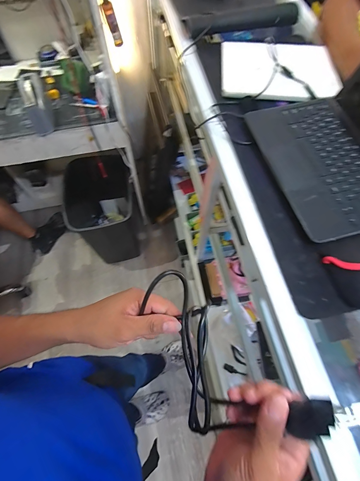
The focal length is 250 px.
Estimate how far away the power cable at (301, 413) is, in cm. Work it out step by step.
Opposite edges: (150, 283), (328, 435)
Physical size ≈ 25.5 cm
Size in the image = sqrt((328 - 150)^2 + (435 - 283)^2) = 234 px
Depth = focal length * physical size / size in the image = 250 * 25.5 / 234 = 27.2 cm
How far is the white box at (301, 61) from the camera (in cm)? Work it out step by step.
Opposite edges: (221, 73), (340, 79)
Physical size ≈ 26.9 cm
Size in the image = sqrt((340 - 221)^2 + (79 - 73)^2) = 119 px
Depth = focal length * physical size / size in the image = 250 * 26.9 / 119 = 56.5 cm
